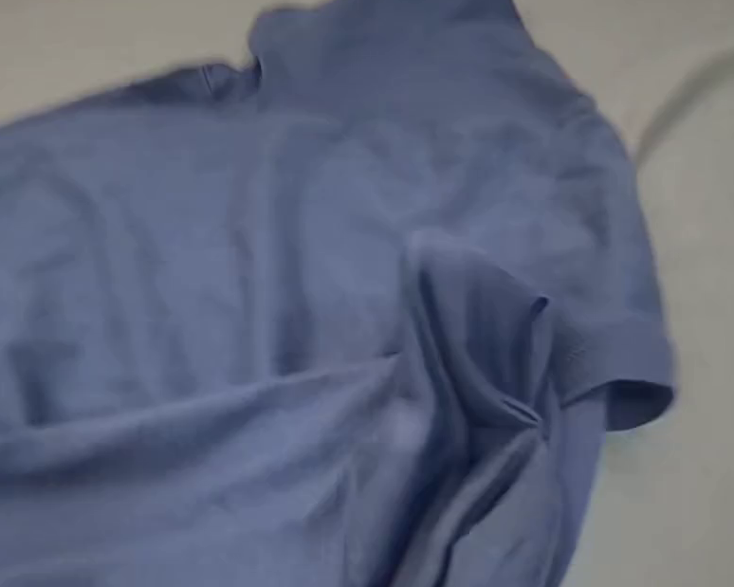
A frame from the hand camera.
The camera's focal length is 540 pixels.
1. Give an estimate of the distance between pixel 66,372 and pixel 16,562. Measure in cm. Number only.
7.2
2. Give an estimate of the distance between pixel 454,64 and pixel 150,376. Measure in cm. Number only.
22.9
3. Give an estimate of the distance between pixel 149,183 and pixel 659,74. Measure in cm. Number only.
29.7
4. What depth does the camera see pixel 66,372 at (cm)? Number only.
18.6
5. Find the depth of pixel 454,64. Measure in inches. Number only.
11.6
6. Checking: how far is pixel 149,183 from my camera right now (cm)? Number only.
24.9
